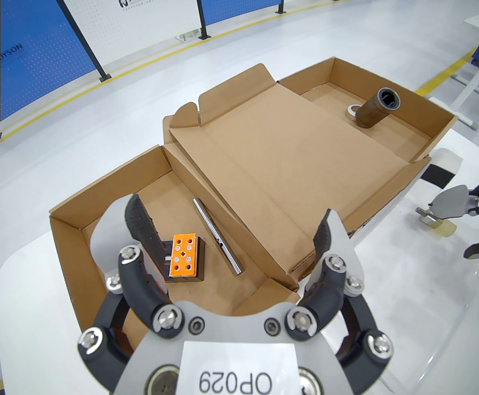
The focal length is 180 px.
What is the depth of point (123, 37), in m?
2.058
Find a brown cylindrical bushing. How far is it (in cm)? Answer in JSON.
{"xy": [386, 100], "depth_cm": 35.3}
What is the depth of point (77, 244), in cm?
28.4
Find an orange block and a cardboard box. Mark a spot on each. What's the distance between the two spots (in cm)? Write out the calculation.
Orange block: at (183, 265), depth ~ 23.1 cm
Cardboard box: at (280, 152), depth ~ 30.4 cm
Difference in the image plane ~ 21.9 cm
Depth difference = 30.4 - 23.1 = 7.3 cm
Straight-line distance = sqrt(difference in the image plane**2 + depth difference**2) = sqrt(21.9**2 + 7.3**2) = 23.1 cm
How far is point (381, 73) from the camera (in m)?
1.774
